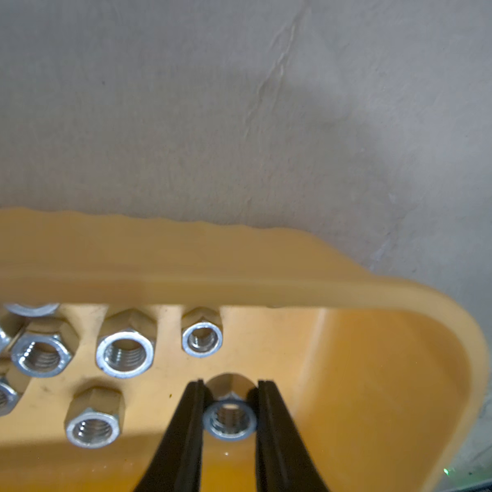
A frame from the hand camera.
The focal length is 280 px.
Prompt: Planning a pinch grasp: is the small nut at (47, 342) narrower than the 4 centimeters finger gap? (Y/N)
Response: Y.

